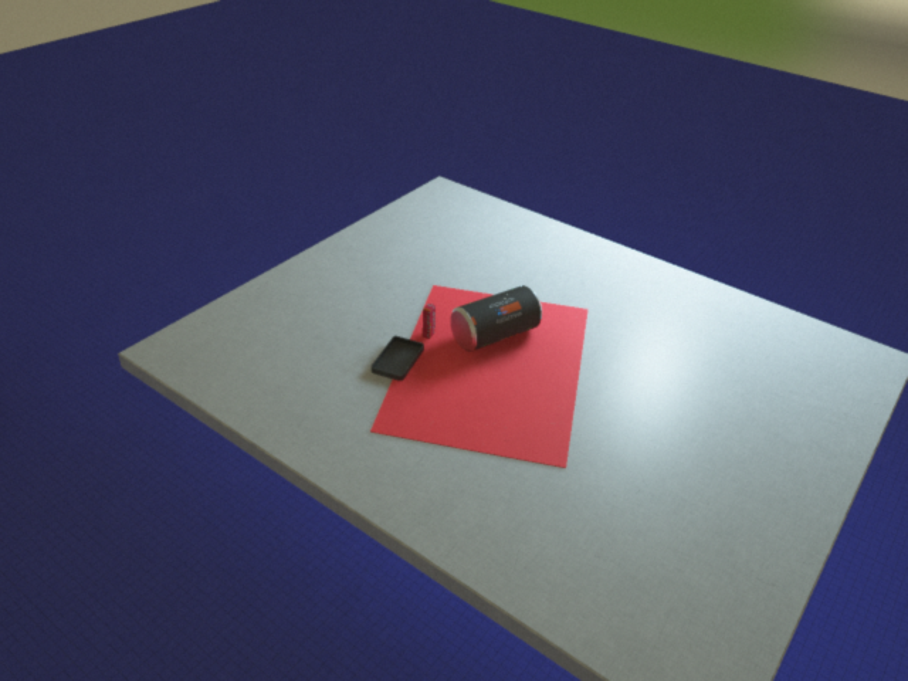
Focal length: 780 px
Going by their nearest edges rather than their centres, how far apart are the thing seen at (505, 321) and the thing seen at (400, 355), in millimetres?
Approximately 46 mm
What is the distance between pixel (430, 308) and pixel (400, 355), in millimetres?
Approximately 79 mm
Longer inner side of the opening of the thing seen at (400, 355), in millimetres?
Approximately 75 mm
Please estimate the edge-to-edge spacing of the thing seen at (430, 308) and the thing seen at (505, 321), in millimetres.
Approximately 23 mm
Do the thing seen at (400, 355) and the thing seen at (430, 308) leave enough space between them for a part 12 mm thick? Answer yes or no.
Yes
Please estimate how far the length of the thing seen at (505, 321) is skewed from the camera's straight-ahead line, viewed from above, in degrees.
Approximately 56°
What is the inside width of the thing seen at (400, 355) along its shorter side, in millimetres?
Approximately 45 mm
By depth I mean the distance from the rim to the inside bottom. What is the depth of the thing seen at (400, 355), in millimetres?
Approximately 8 mm
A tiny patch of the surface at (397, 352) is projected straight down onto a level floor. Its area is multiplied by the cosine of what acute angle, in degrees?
Approximately 1°
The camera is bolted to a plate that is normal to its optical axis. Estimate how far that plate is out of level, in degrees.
Approximately 52°
